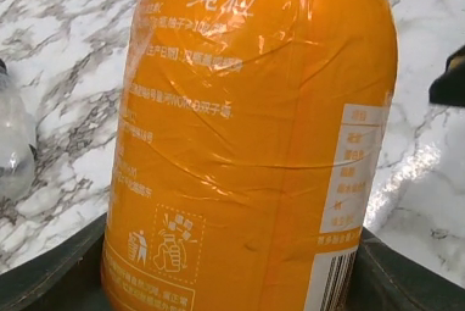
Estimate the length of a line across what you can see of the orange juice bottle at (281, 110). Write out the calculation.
Actual size ≈ 5.7 cm
Opposite edges: (124, 88), (384, 125)
Size in the image = √((384 − 124)² + (125 − 88)²) = 263 px
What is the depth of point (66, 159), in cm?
43.3
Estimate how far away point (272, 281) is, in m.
0.096
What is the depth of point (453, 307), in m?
0.075
